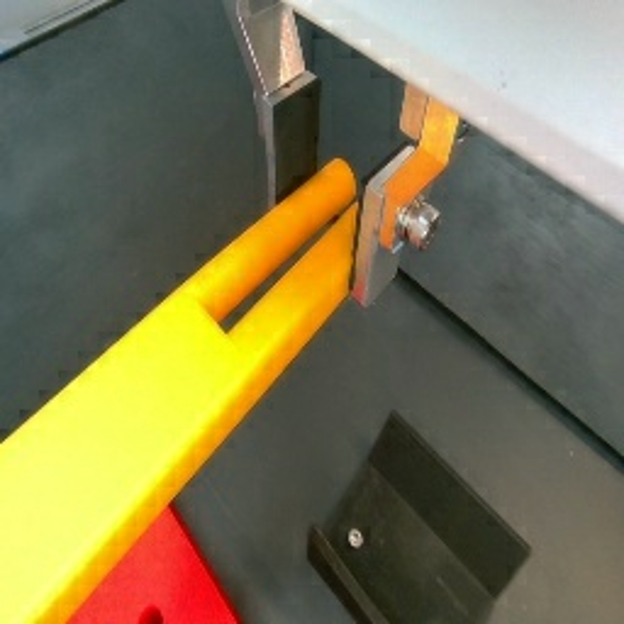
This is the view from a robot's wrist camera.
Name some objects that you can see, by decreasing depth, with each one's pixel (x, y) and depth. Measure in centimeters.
- black metal bracket: [410, 542], 29.5 cm
- red plastic block: [162, 578], 24.5 cm
- yellow plastic bar: [262, 249], 13.1 cm
- yellow plastic bar: [79, 483], 8.9 cm

